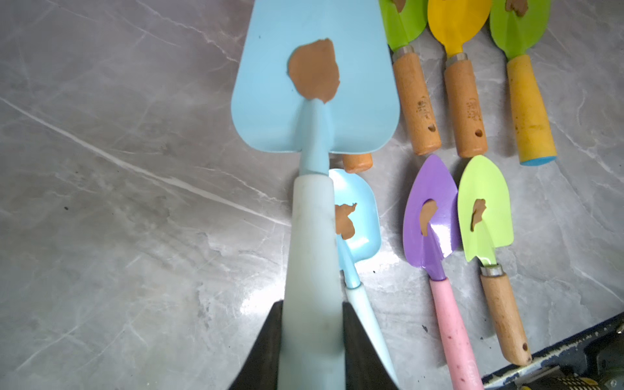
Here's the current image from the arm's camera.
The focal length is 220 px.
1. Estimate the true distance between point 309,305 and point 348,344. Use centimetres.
My estimate is 1.7 centimetres.
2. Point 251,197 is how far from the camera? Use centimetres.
Estimated at 18.6 centimetres.
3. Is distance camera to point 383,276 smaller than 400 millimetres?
Yes
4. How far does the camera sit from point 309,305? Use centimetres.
It's roughly 7.7 centimetres from the lens.
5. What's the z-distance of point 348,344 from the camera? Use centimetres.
Its depth is about 6.8 centimetres.
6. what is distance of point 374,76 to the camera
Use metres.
About 0.108 metres.
